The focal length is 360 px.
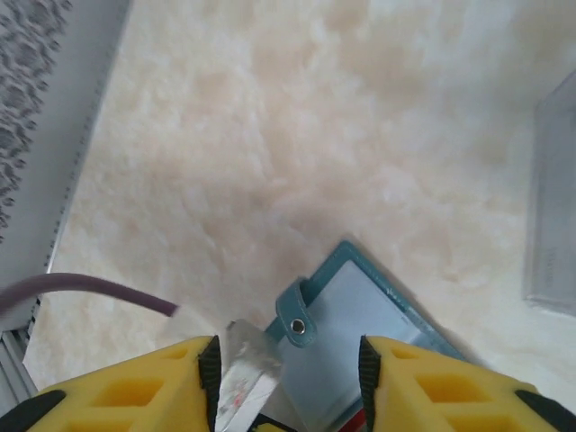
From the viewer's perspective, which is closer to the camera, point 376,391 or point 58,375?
point 376,391

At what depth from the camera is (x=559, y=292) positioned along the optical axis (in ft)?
0.545

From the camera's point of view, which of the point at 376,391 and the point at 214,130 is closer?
the point at 376,391

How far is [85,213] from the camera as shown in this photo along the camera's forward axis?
459 millimetres

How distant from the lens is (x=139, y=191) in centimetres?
39.1

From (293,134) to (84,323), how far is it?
0.349 metres

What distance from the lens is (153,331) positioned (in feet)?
1.124

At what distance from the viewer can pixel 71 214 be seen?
484 millimetres

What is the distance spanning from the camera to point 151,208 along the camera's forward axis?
1.223 ft

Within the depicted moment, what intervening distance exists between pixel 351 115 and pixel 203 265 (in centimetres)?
17.7

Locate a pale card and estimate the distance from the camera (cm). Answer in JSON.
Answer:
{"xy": [244, 382], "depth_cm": 16.0}

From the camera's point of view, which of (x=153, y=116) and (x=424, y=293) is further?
(x=153, y=116)

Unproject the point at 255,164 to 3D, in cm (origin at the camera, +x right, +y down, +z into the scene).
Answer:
(-2.7, -4.6, 29.4)

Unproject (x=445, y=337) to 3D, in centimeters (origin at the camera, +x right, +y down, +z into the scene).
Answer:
(8.6, 6.4, 19.3)

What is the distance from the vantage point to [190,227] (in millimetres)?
332

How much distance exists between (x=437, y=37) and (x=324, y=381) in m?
0.230

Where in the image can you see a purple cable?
[91, 290]

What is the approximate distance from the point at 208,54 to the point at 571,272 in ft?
1.123

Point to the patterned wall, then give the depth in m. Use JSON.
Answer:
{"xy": [36, 81], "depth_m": 0.504}

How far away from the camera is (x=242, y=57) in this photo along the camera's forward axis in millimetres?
322
